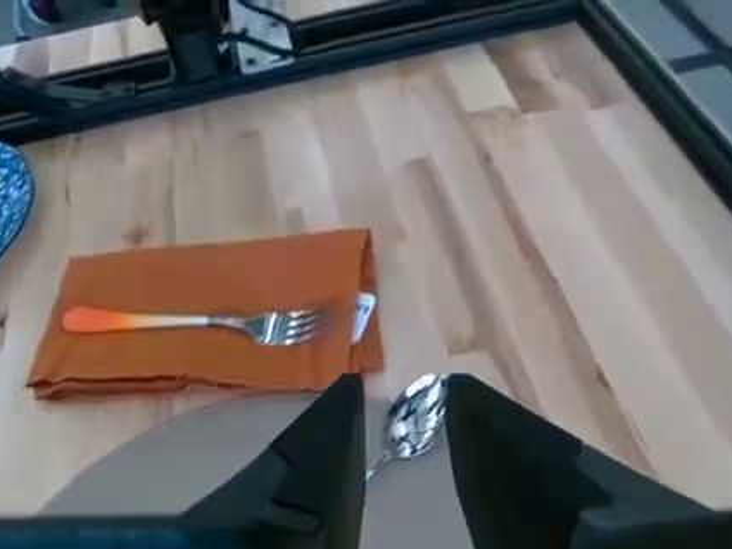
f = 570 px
the spoon bowl seen at (411, 411) vs the fork seen at (209, 323) nearest fingers - The spoon bowl.
